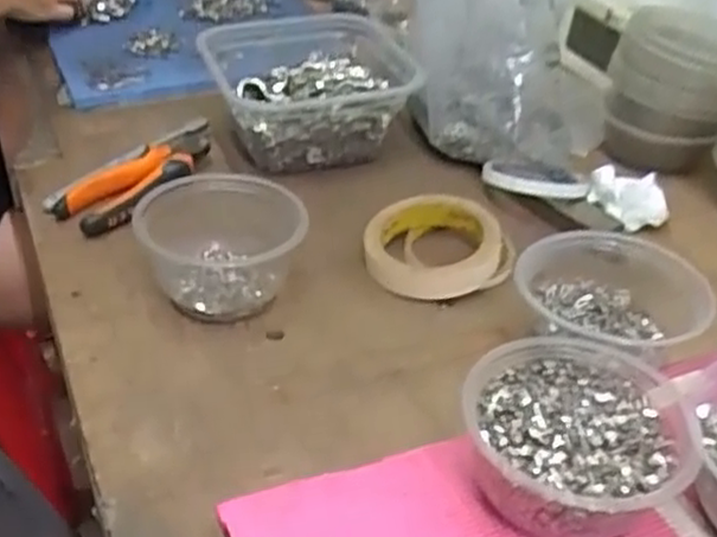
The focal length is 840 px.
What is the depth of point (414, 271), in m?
0.612
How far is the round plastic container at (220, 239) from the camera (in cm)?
59.2
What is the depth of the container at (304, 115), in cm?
76.3
